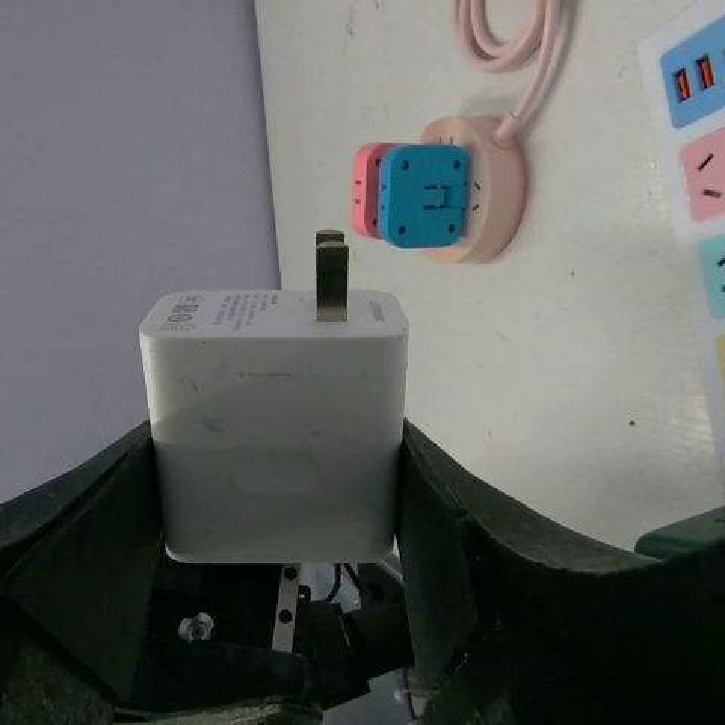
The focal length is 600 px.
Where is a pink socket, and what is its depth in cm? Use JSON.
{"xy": [369, 157], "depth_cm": 39.8}
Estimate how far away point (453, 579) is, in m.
0.082
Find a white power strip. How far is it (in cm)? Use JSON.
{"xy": [707, 61], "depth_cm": 24.0}
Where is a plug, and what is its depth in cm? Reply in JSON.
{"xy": [275, 388], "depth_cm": 11.7}
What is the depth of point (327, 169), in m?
0.647
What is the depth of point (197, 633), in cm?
25.9
